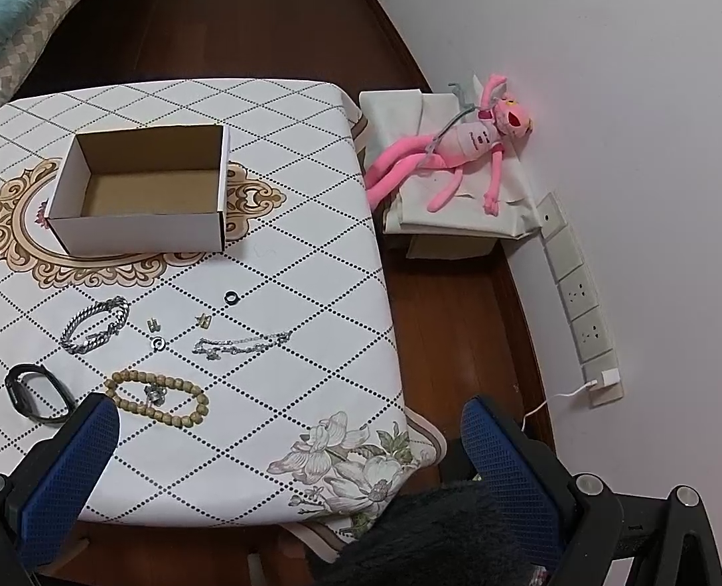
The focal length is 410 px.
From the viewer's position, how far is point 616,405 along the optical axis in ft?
2.13

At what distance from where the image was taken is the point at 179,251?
1.285 feet

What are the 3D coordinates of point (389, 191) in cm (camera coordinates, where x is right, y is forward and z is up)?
(6.2, 82.2, 20.5)

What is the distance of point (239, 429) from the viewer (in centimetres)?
33.9

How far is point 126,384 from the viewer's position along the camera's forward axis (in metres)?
0.33

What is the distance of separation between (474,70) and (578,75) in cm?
38.9

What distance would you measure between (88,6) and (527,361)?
7.226ft

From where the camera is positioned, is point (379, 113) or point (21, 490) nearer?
point (21, 490)

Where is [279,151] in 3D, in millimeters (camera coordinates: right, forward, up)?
(-99, 484, 178)

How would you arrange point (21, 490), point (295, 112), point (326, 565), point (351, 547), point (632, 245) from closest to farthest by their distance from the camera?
point (21, 490) → point (351, 547) → point (326, 565) → point (295, 112) → point (632, 245)

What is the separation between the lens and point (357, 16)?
1532 mm

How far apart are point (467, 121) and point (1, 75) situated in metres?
0.99

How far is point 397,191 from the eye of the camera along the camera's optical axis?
832 mm

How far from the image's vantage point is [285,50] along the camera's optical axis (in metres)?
1.29

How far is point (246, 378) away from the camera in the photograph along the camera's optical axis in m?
0.36

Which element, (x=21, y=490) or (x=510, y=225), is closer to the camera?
(x=21, y=490)

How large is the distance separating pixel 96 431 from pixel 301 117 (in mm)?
516

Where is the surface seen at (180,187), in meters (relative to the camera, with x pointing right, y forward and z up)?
(-0.203, 0.423, 0.121)

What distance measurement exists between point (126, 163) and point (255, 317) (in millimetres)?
245

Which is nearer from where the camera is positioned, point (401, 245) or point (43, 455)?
point (43, 455)

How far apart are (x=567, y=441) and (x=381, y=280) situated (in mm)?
643

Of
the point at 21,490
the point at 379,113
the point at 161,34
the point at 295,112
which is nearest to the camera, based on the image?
the point at 21,490

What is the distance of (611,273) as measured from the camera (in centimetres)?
66.0
